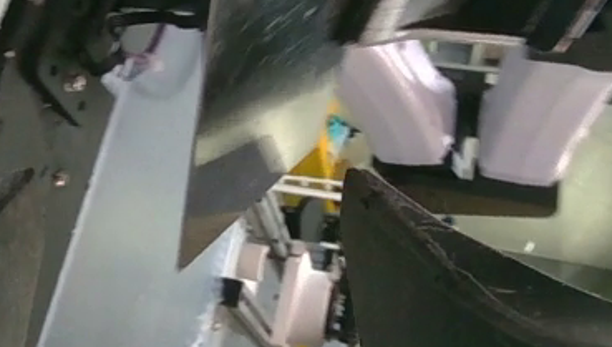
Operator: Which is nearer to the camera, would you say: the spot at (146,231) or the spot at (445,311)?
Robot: spot at (445,311)
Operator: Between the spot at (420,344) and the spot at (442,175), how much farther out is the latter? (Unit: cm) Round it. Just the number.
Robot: 43
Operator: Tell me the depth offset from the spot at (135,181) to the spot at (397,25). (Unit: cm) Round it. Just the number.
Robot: -34
